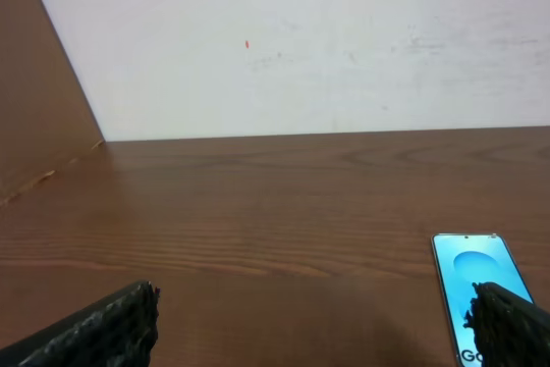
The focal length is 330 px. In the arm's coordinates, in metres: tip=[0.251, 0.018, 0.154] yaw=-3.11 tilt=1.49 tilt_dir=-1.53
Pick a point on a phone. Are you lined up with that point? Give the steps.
Phone: pixel (474, 258)
Going straight down, the gripper lands: below the picture
Gap right in the picture ≈ 0.144 m
Gap up in the picture ≈ 0.173 m
Picture right, in the arm's axes = (cos(yaw), sin(yaw)) = (cos(-3.11), sin(-3.11)) = (-1.000, -0.032)
Picture up, in the arm's axes = (-sin(yaw), cos(yaw)) = (0.032, -1.000)
Move = gap right × picture right + gap up × picture up = 0.144 × (-1.000, -0.032) + 0.173 × (0.032, -1.000) = (-0.138, -0.178) m
Target = tip + move = (0.251, 0.018) + (-0.138, -0.178) = (0.113, -0.160) m
Length of the move = √((-0.138)² + (-0.178)²) = 0.225 m
Lined up (within 0.02 m)? 0.225 ≥ 0.02, so no
